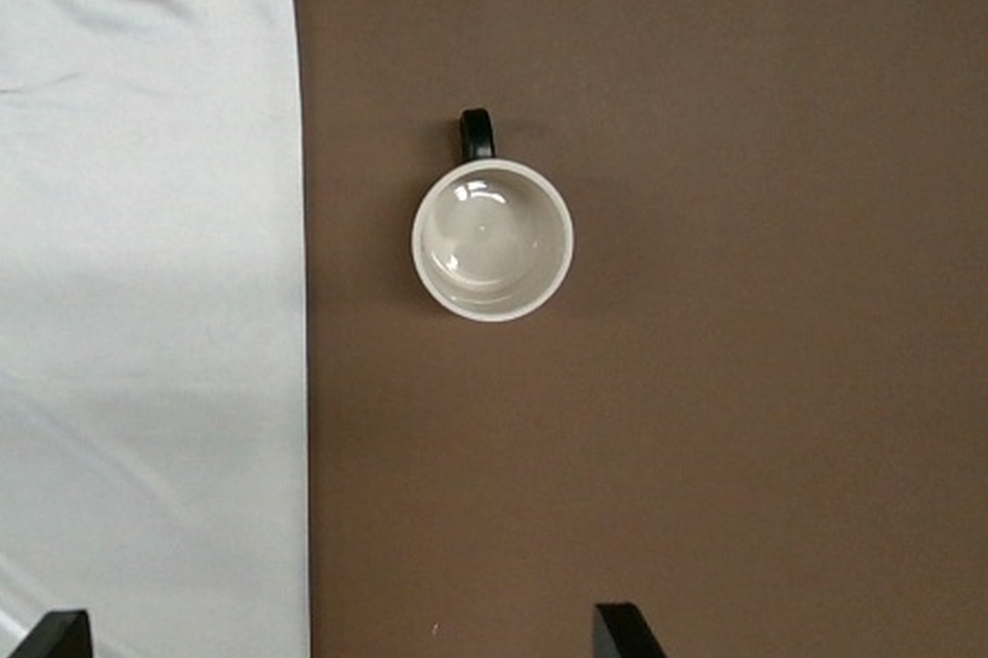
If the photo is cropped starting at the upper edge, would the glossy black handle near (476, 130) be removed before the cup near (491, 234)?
yes
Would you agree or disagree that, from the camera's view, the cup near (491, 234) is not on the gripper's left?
agree
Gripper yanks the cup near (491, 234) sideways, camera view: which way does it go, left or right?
left
